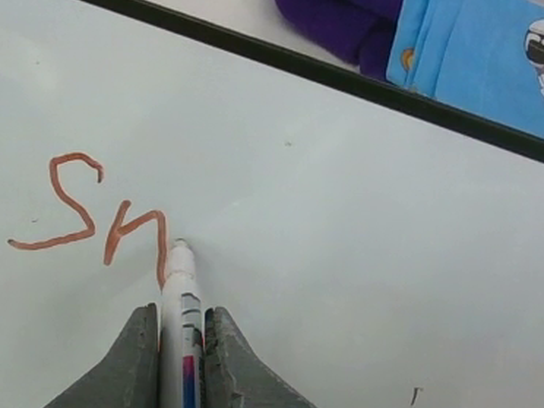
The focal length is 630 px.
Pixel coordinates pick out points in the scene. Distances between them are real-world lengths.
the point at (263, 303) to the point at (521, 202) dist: 76 millimeters
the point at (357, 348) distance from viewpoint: 189 millimeters
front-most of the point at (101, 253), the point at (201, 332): the point at (201, 332)
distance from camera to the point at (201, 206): 189 millimeters
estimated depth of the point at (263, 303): 192 millimeters
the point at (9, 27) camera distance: 181 millimeters
